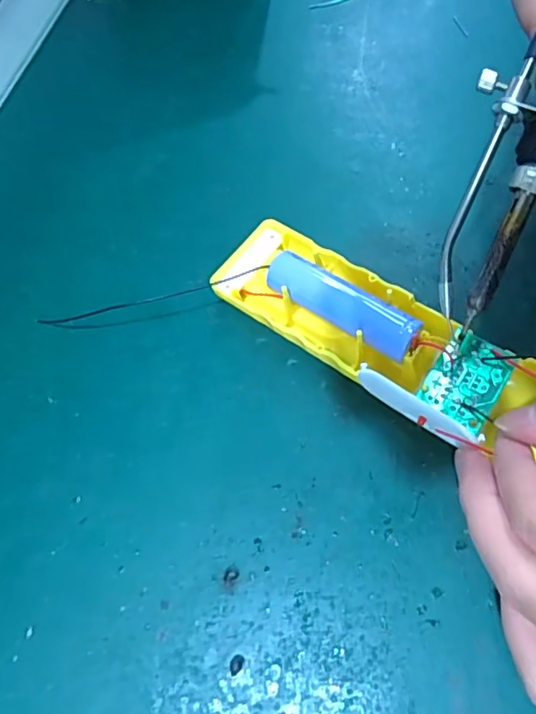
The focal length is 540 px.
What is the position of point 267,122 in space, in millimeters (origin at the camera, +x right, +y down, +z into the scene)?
(1, -130, 286)

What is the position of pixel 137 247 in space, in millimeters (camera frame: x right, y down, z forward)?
(-61, -55, 269)

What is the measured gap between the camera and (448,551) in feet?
0.658

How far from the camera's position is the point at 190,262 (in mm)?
262

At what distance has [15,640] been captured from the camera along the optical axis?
0.214 m

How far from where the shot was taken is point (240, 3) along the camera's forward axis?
1.080 feet

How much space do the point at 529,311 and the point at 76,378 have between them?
0.650 ft

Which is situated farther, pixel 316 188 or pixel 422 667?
pixel 316 188

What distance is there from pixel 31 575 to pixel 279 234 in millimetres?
159

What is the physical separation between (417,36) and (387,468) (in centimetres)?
25.8

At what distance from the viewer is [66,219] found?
0.282m

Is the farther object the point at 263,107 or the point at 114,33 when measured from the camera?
the point at 114,33

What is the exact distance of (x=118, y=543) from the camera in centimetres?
22.0

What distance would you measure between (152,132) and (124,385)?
144mm

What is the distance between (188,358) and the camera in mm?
245

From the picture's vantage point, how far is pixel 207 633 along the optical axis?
8.10 inches

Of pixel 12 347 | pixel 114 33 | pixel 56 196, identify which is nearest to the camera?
pixel 12 347

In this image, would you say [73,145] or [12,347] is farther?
[73,145]

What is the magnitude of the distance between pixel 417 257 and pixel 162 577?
0.166m

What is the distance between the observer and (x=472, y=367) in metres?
0.197

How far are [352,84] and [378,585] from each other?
10.08 inches

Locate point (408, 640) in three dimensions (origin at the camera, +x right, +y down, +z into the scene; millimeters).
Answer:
(49, 94, 194)

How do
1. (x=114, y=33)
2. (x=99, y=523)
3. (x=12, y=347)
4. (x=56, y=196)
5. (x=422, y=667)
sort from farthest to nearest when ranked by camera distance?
(x=114, y=33), (x=56, y=196), (x=12, y=347), (x=99, y=523), (x=422, y=667)
